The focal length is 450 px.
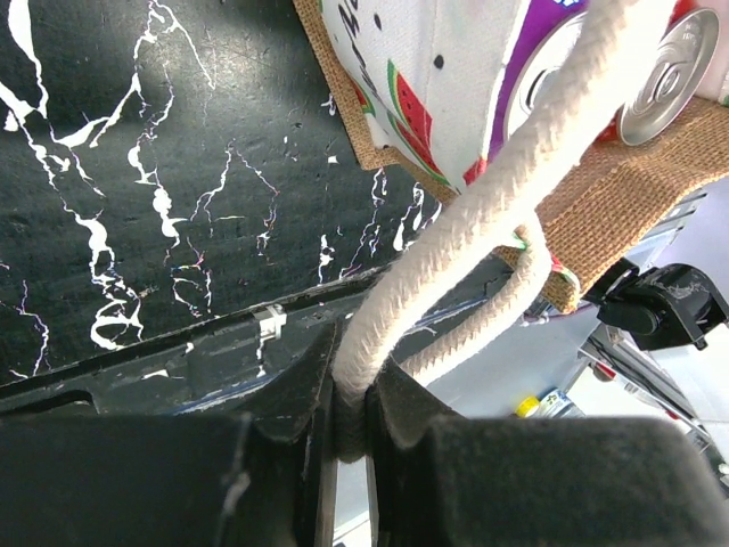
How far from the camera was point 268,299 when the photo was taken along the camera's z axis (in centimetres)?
30.1

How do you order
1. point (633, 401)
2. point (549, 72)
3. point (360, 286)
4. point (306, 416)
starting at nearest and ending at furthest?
point (306, 416)
point (549, 72)
point (360, 286)
point (633, 401)

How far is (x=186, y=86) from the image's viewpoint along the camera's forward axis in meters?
0.194

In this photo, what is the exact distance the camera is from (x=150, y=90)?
18.7cm

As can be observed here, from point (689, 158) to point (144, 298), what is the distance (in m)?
0.275

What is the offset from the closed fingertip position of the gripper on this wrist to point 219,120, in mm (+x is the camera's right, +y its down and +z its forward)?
(-63, -93, 61)

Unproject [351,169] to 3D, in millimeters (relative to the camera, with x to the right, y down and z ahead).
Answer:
(-3, -65, 272)

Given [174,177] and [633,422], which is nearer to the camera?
[633,422]

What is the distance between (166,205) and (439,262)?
18.5 cm

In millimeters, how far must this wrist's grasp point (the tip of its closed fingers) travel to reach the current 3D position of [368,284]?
206

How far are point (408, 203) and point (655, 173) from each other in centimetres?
16.2

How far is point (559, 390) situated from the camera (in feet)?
2.986

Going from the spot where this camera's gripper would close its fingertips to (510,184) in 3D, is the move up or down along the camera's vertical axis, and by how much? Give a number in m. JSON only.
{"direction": "up", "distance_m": 0.033}

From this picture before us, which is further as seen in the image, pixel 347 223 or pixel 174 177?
pixel 347 223

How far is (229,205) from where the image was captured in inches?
9.50

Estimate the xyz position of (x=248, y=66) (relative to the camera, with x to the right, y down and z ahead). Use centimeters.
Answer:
(-4.9, -9.6, 20.3)

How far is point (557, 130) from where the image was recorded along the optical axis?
64mm

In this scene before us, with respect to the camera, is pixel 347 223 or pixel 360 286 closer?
pixel 347 223

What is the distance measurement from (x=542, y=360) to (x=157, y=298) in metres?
0.652

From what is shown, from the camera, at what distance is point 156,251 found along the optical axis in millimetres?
235

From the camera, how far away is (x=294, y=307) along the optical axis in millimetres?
325

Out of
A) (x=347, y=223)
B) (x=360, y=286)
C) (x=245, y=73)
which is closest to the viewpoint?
(x=245, y=73)

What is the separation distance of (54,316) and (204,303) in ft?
0.256

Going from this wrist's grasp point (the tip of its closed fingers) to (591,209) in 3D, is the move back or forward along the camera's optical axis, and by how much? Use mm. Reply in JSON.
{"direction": "forward", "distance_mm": 32}

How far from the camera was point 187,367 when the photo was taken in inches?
11.91

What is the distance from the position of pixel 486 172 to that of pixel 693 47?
0.175 meters

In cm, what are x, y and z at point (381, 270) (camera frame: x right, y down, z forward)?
(1.9, -0.5, 35.1)
